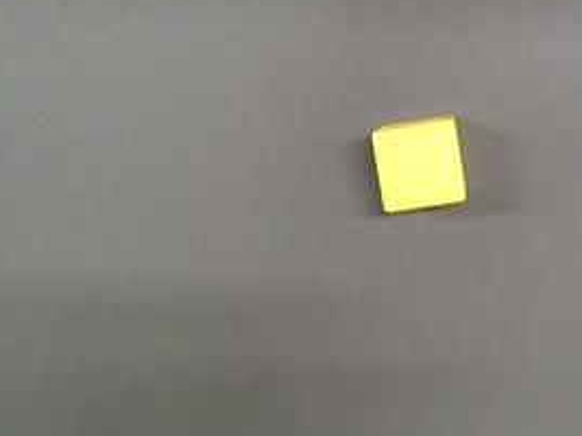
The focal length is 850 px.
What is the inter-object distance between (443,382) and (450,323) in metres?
0.042

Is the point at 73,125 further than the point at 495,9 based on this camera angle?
Yes

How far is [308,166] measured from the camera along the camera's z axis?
564mm

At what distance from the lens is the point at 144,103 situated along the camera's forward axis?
1.897 feet

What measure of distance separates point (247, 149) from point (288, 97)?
1.77 inches

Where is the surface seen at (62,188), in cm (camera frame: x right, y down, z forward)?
(-15.3, -2.1, 59.9)

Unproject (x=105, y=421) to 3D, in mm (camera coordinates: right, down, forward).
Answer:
(-128, 143, 621)

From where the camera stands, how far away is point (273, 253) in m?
0.578

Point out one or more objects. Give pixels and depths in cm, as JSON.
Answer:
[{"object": "block", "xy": [419, 164], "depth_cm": 49.7}]

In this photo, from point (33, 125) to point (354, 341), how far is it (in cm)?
26.2

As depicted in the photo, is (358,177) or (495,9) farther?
(358,177)

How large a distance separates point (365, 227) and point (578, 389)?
7.12 inches

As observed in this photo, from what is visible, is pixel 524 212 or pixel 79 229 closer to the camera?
pixel 524 212

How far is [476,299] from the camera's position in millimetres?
557

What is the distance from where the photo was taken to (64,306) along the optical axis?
0.613 meters

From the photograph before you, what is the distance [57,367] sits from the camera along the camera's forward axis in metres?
0.621

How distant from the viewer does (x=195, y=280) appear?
23.29 inches

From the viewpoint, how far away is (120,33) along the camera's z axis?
1.882 feet
